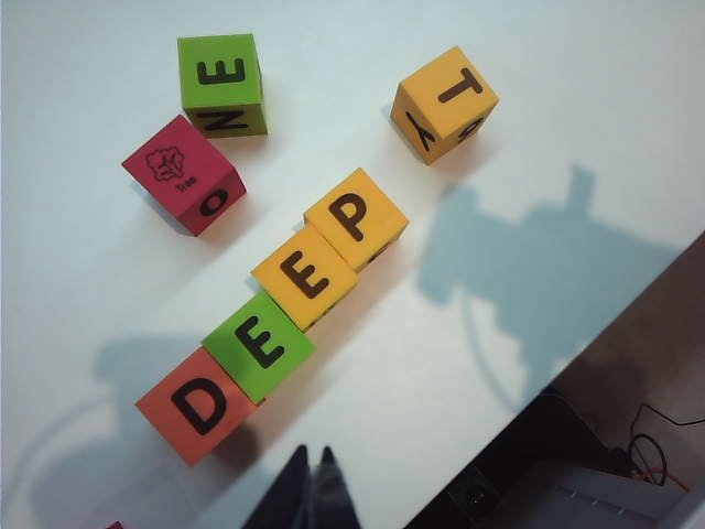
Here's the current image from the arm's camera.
In camera coordinates, the green block at (221, 84) has a depth of 0.335 m.
In camera coordinates, the surface at (349, 267) has a depth of 0.321 m.
In camera coordinates, the magenta block at (184, 175) has a depth of 0.322 m.
In camera coordinates, the surface at (520, 471) has a depth of 0.988 m.
In camera coordinates, the surface at (643, 362) has a depth of 1.193 m.
In camera coordinates, the surface at (367, 151) has a depth of 0.387 m.
Judging by eye, the surface at (508, 28) is 0.414 m from the camera.
The estimated depth of the surface at (219, 384) from the camera is 0.302 m.
